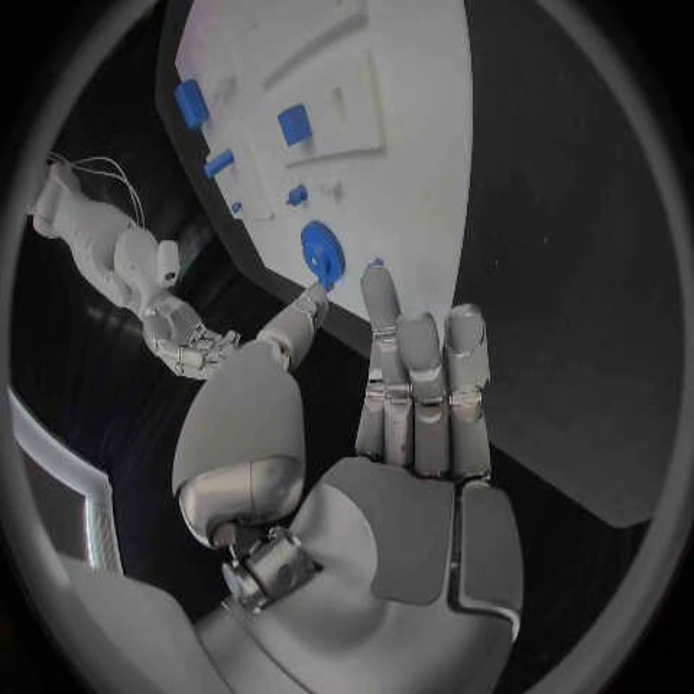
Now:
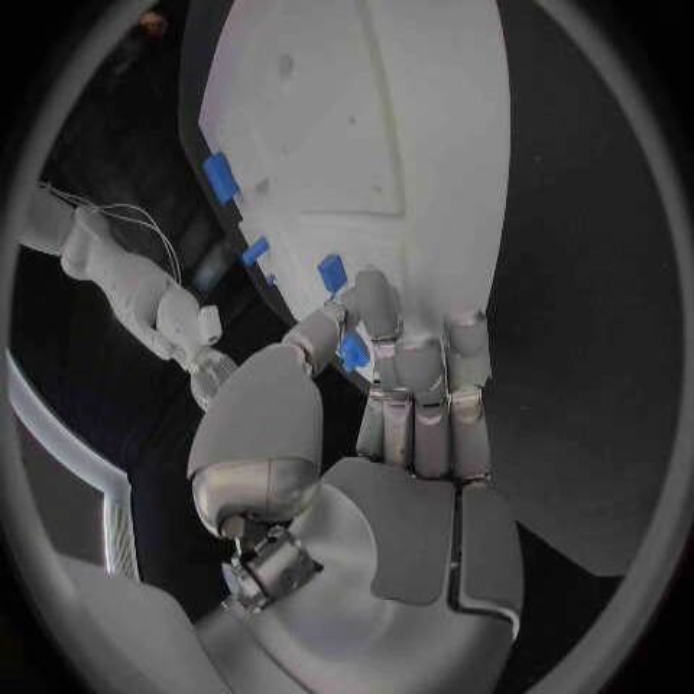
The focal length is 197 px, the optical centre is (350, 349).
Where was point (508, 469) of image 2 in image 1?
[526, 388]
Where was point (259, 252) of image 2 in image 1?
[222, 165]
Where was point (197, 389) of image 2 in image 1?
[150, 332]
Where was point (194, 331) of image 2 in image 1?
[152, 270]
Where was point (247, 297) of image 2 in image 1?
[224, 278]
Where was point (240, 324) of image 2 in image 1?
[217, 307]
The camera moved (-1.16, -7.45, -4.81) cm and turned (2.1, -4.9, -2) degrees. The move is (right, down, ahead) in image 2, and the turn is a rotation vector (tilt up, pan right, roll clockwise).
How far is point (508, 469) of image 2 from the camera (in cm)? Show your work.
Match in image 1: (526, 388)
Lens distortion: too large to triangulate
Depth by eye ~ 17.3 cm
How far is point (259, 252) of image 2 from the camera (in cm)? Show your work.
Match in image 1: (222, 165)
Lens distortion: too large to triangulate
Depth by eye ~ 23.4 cm
